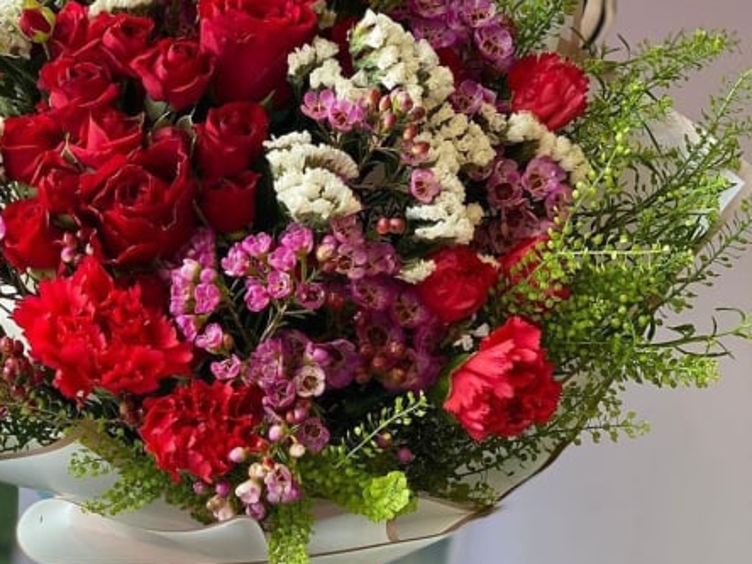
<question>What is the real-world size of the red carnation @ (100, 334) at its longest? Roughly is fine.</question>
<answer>Approx. 8cm</answer>
